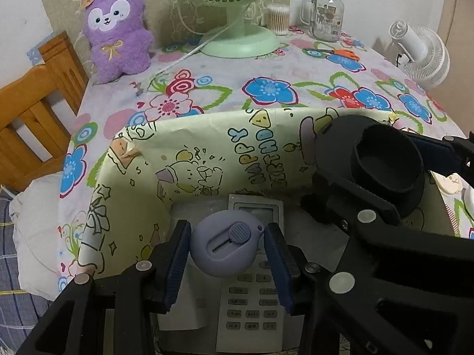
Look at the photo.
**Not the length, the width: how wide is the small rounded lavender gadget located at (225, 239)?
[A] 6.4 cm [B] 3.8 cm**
B

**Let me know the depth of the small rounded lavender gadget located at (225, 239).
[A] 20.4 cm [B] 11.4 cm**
B

